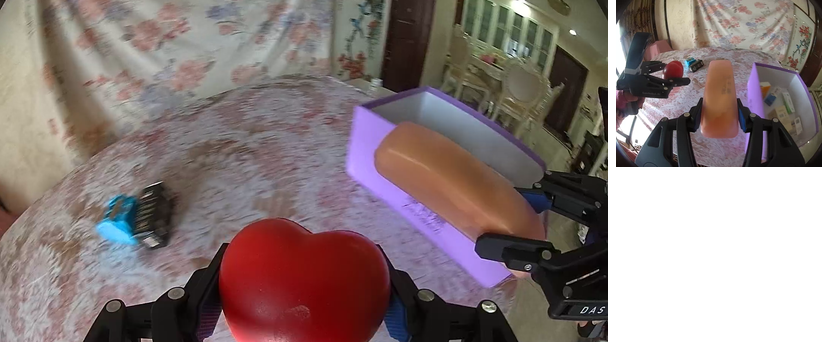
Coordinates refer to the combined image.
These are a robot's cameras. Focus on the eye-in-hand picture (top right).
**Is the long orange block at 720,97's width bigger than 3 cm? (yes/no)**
yes

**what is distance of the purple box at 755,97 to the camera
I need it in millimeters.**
approx. 197 mm

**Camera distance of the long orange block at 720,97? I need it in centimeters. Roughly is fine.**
approx. 10 cm

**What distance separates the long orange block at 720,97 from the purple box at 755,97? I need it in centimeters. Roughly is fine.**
approx. 14 cm

